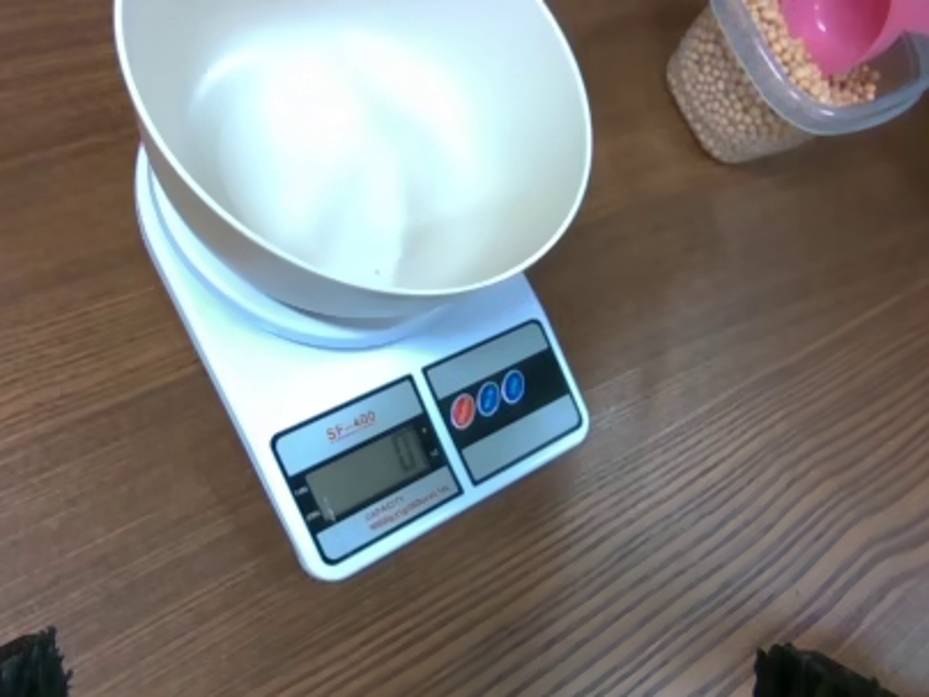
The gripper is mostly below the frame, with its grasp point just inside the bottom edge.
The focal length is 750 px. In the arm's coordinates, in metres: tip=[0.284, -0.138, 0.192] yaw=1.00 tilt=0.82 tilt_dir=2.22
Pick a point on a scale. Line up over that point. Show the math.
Scale: at (405, 412)
Going straight down, the gripper lands at: (236, 657)
Offset right in the picture ≈ 0.059 m
Offset up in the picture ≈ 0.097 m
Picture right, in the arm's axes = (cos(yaw), sin(yaw)) = (cos(1.00), sin(1.00)) = (0.540, 0.841)
Picture up, in the arm's axes = (-sin(yaw), cos(yaw)) = (-0.841, 0.540)
Move = offset right * picture right + offset up * picture up = 0.059 * (0.540, 0.841) + 0.097 * (-0.841, 0.540) = (-0.050, 0.102) m
New position = tip + move = (0.284, -0.138) + (-0.050, 0.102) = (0.234, -0.036) m
Length of the move = sqrt((-0.050)^2 + 0.102^2) = 0.114 m
Lined up before the move (within 0.02 m)? 0.114 >= 0.02, so no
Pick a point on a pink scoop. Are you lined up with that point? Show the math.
Pink scoop: at (845, 44)
Going straight down, the gripper lands at: (236, 657)
Offset right in the picture ≈ 0.283 m
Offset up in the picture ≈ 0.311 m
Picture right, in the arm's axes = (cos(yaw), sin(yaw)) = (cos(1.00), sin(1.00)) = (0.540, 0.841)
Picture up, in the arm's axes = (-sin(yaw), cos(yaw)) = (-0.841, 0.540)
Move = offset right * picture right + offset up * picture up = 0.283 * (0.540, 0.841) + 0.311 * (-0.841, 0.540) = (-0.109, 0.406) m
New position = tip + move = (0.284, -0.138) + (-0.109, 0.406) = (0.175, 0.268) m
Length of the move = sqrt((-0.109)^2 + 0.406^2) = 0.420 m
Lined up (within 0.02 m)? 0.420 >= 0.02, so no
